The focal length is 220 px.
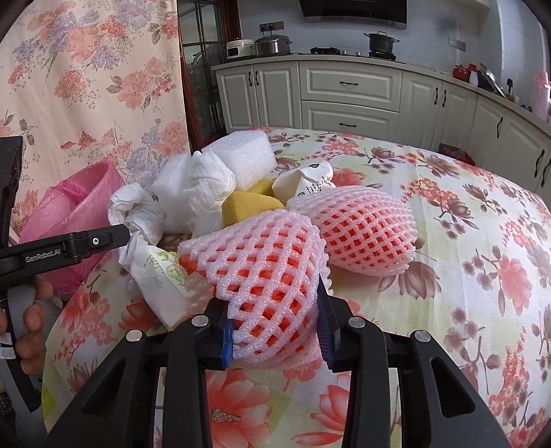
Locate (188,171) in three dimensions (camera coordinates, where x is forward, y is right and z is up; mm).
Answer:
(198, -84, 51)

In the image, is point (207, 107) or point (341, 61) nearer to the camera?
point (341, 61)

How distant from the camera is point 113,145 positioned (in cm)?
43.4

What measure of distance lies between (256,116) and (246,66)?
1.497ft

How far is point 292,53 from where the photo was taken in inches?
61.56

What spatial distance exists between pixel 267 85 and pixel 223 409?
185.0cm

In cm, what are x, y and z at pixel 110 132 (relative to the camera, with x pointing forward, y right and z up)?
(41.3, -42.2, 23.3)

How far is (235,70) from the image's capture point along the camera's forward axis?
1495mm

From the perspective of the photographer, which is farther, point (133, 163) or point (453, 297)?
point (133, 163)

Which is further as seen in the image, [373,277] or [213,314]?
[373,277]

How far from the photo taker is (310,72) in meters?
1.311

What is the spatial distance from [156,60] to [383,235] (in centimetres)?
72.0

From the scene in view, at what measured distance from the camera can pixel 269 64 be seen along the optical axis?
1.376 meters

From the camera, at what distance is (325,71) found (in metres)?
1.259

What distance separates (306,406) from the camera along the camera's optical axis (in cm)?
11.4

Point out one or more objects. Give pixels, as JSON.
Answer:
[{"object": "foam fruit net", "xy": [261, 276]}]

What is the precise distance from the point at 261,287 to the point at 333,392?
105 millimetres

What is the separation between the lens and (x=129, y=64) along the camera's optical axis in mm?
381
